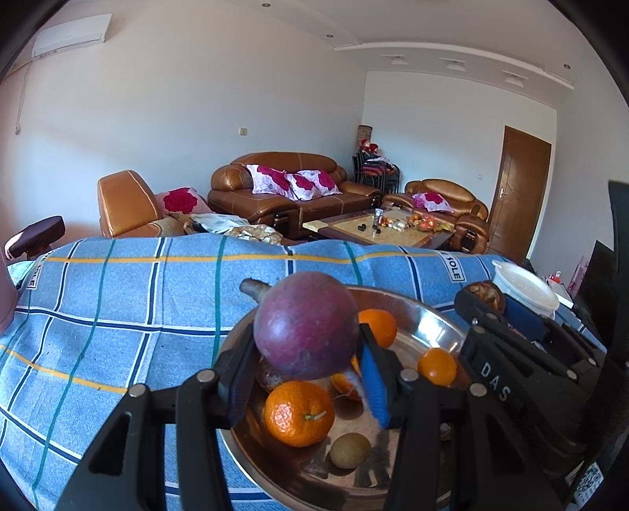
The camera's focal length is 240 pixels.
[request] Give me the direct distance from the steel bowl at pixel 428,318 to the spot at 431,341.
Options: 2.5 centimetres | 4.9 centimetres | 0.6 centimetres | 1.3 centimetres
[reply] 2.5 centimetres
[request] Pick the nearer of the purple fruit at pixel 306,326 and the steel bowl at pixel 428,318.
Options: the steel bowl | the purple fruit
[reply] the purple fruit
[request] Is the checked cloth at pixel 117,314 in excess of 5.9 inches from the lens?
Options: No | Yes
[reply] Yes
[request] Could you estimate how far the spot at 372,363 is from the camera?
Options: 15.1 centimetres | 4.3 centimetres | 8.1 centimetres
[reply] 8.1 centimetres
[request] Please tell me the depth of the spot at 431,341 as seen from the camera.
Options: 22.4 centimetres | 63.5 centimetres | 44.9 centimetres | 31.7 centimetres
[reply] 22.4 centimetres
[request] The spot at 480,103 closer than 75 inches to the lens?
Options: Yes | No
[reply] No
